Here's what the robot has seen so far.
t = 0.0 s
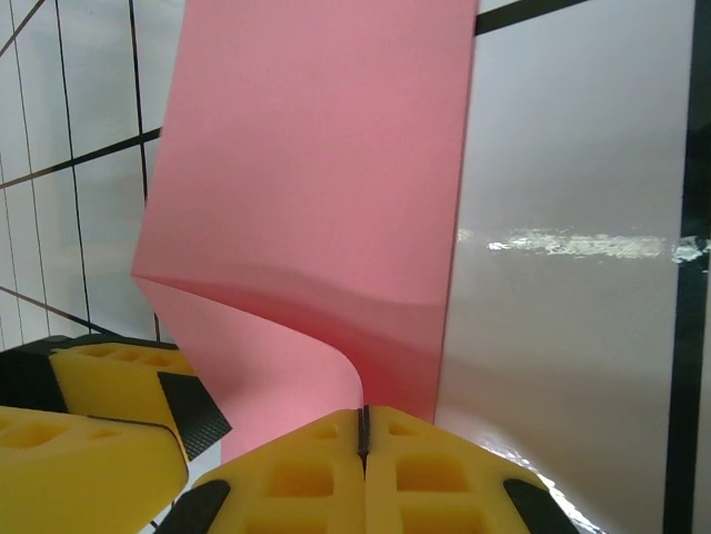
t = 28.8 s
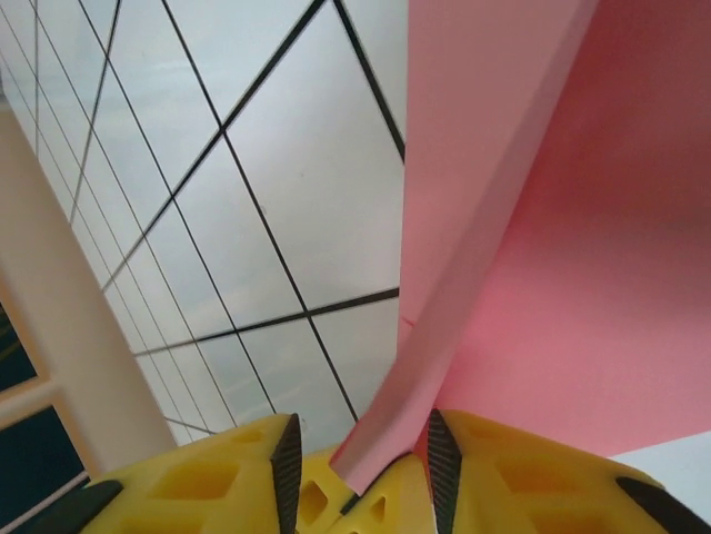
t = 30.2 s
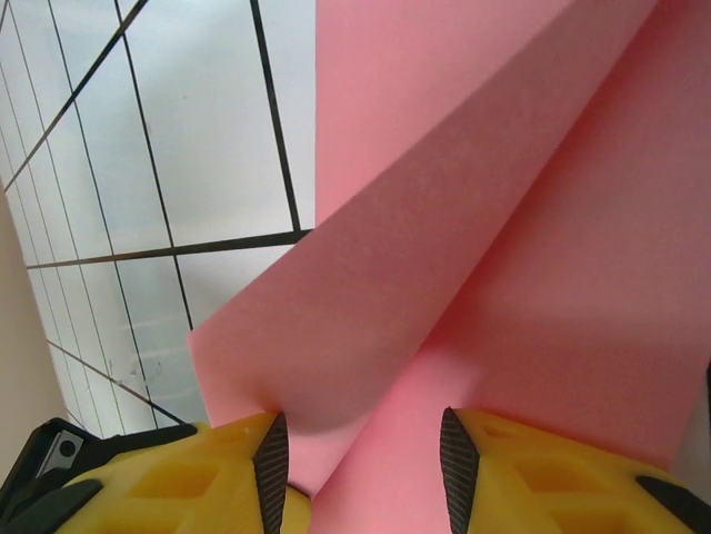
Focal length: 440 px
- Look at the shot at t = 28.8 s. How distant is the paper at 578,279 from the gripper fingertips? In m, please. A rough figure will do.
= 0.07
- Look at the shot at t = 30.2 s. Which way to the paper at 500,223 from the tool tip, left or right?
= right
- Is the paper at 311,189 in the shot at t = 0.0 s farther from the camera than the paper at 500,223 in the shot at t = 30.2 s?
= Yes
